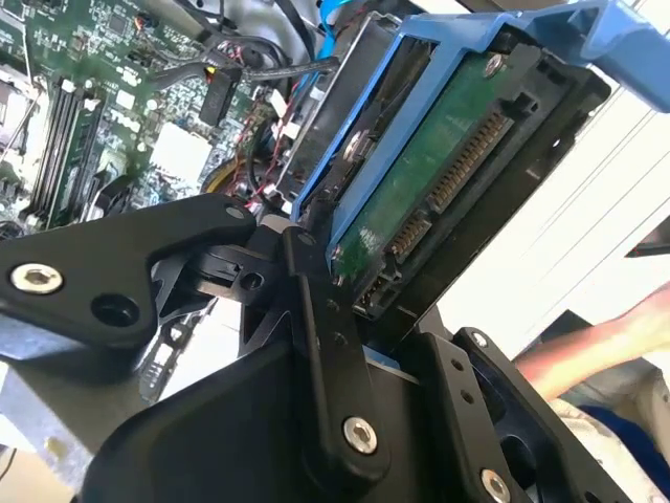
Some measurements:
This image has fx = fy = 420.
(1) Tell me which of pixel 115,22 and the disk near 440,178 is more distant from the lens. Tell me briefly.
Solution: Of pixel 115,22 and the disk near 440,178, the one with the larger depth is pixel 115,22.
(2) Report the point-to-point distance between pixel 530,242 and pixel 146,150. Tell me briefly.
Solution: Measured in 3D, the distance from pixel 530,242 to pixel 146,150 is 0.41 meters.
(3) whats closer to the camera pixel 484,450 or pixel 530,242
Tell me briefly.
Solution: Between pixel 484,450 and pixel 530,242, the one that comes first in depth is pixel 484,450.
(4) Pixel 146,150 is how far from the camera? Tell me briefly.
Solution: In camera coordinates, pixel 146,150 has a depth of 0.39 meters.
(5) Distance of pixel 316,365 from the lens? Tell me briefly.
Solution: Pixel 316,365 appears at a camera distance of 0.07 meters.
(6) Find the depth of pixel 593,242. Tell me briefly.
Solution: Measured from the camera, pixel 593,242 is 0.47 meters away.
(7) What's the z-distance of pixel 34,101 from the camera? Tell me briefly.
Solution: The camera sees pixel 34,101 at a depth of 0.37 meters.
